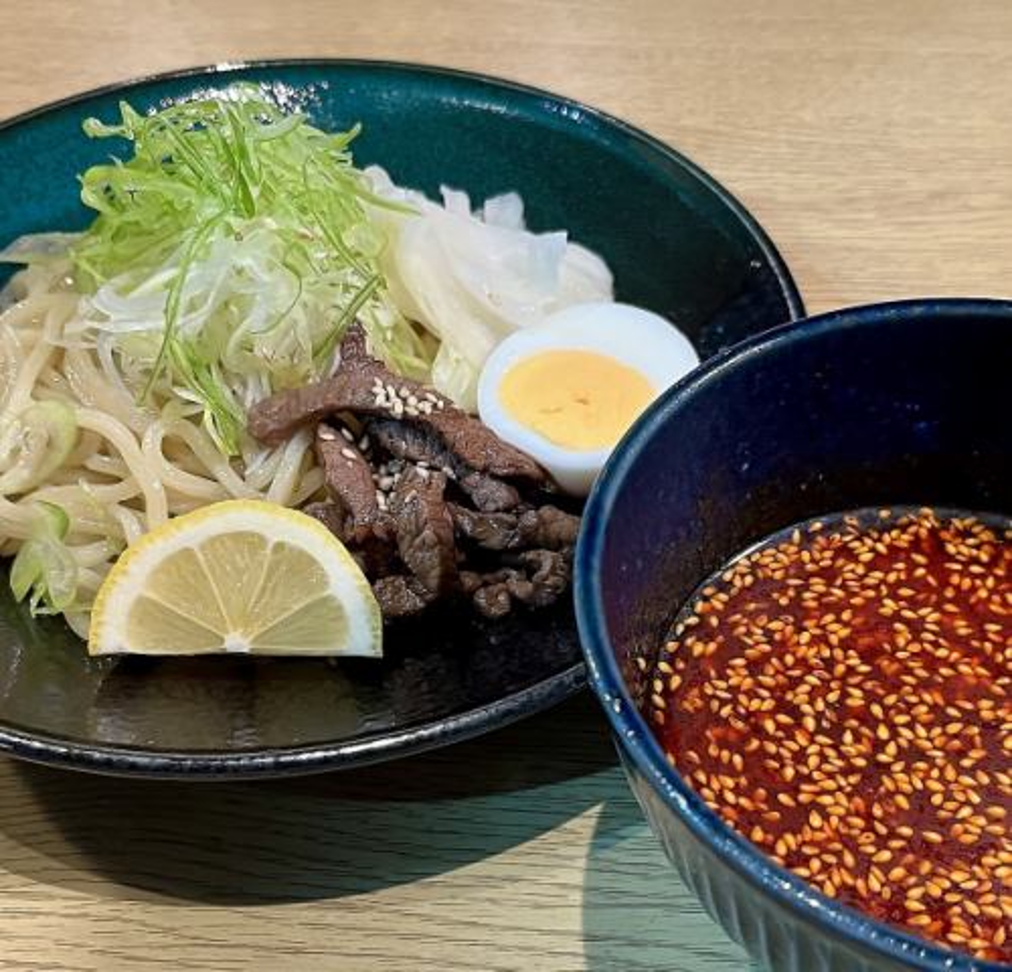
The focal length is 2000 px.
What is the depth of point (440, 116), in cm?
51.6
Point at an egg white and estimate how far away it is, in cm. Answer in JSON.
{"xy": [596, 337], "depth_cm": 46.8}
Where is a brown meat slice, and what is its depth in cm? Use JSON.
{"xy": [389, 401], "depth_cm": 44.0}
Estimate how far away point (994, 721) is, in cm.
34.6
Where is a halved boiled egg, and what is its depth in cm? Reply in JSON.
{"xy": [579, 385], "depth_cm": 45.9}
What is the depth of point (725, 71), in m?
0.584
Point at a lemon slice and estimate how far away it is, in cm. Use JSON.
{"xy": [237, 588], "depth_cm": 40.9}
